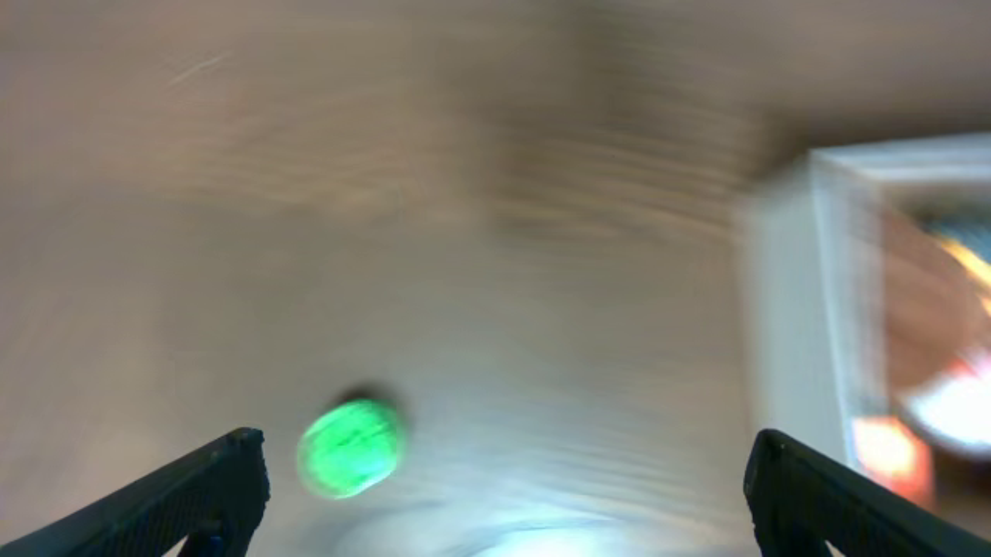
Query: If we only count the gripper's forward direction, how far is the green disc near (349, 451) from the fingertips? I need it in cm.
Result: The forward offset of the green disc near (349, 451) from the gripper's fingertips along the approach axis is 15.3 cm.
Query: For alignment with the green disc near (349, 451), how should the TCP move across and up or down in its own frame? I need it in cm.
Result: The in-plane displacement from the gripper axis to the green disc near (349, 451) amounts to 8.9 cm left and 15.2 cm down.
